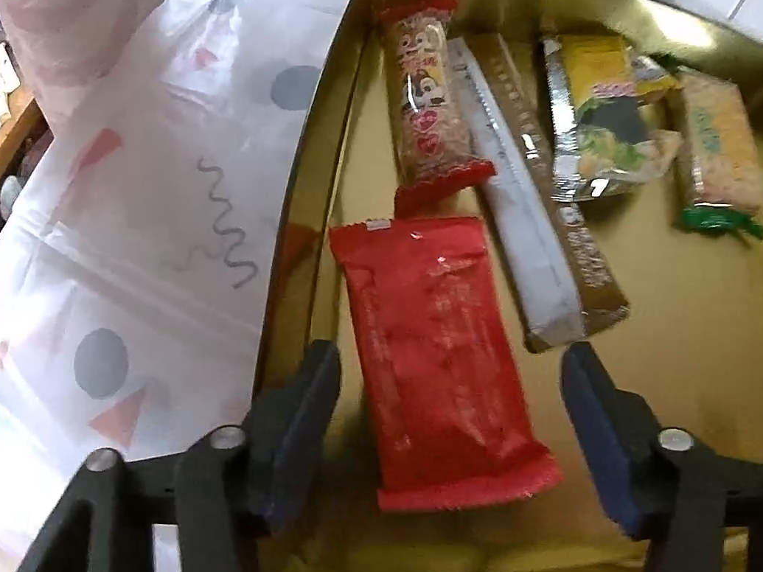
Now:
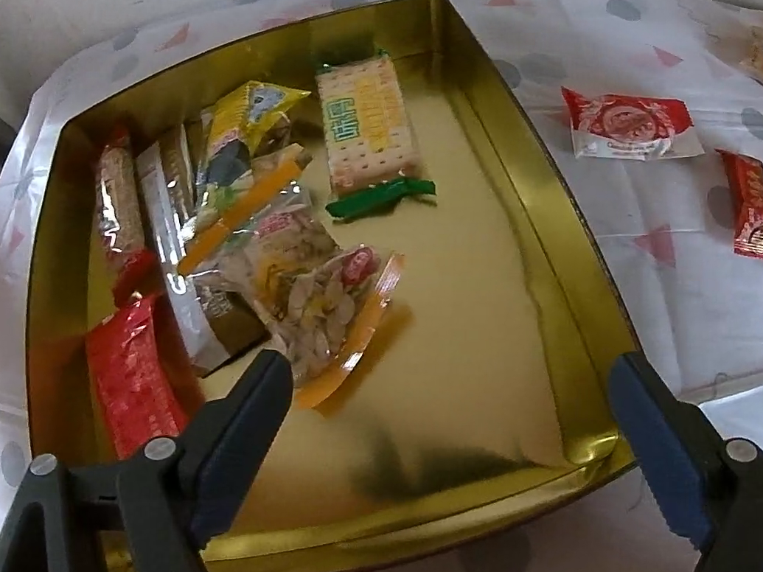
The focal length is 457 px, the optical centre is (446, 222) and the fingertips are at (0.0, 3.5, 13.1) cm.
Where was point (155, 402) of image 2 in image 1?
[475, 368]
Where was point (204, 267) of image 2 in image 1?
[578, 223]
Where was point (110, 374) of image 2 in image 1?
[393, 307]
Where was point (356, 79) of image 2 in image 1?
[715, 96]
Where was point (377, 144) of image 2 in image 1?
[735, 171]
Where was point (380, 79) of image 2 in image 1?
[734, 108]
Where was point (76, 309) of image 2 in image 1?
[320, 193]
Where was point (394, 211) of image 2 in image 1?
[718, 239]
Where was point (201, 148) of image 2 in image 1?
[545, 76]
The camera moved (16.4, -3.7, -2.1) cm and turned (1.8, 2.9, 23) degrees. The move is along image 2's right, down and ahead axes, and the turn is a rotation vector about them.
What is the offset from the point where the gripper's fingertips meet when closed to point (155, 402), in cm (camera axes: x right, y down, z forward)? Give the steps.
In image 1: (475, 368)
Lens distortion: too large to triangulate
Estimated depth ≈ 17.6 cm
Right of the camera ≈ -14.1 cm
Down from the camera ≈ 8.7 cm
From the fingertips = (right, down, depth) − fingertips = (-14.1, 8.7, 17.6) − (0.0, 3.5, 13.1) = (-14.1, 5.2, 4.5) cm
Between the fingers? no
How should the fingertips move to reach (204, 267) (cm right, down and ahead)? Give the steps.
In image 1: (578, 223)
Lens distortion: too large to triangulate
Estimated depth ≈ 19.8 cm
Right of the camera ≈ -11.7 cm
Down from the camera ≈ 2.2 cm
From the fingertips = (right, down, depth) − fingertips = (-11.7, 2.2, 19.8) − (0.0, 3.5, 13.1) = (-11.7, -1.3, 6.7) cm
Between the fingers? no
